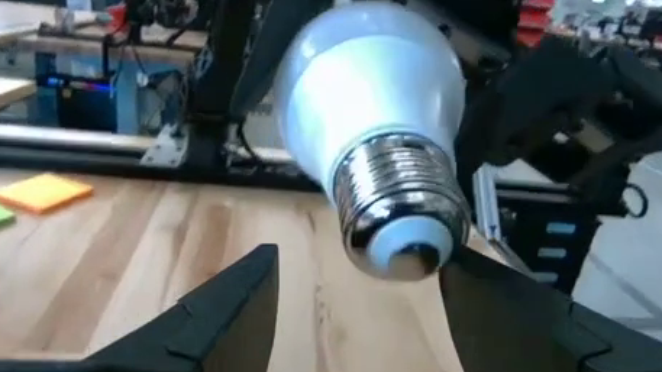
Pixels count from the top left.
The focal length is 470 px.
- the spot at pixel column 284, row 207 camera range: 608 millimeters
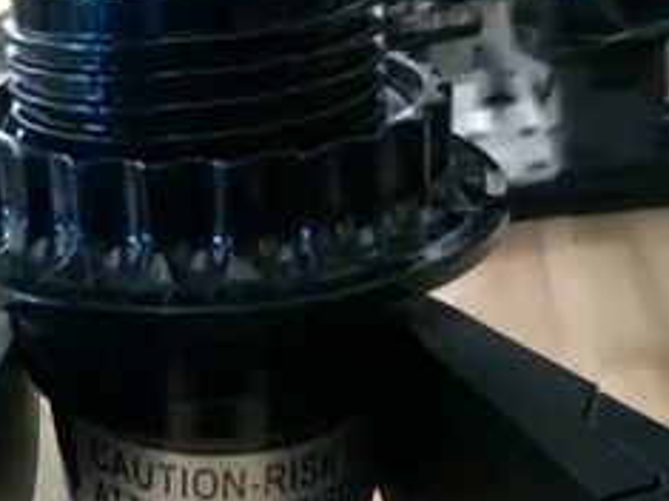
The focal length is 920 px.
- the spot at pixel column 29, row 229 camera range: 75 millimeters
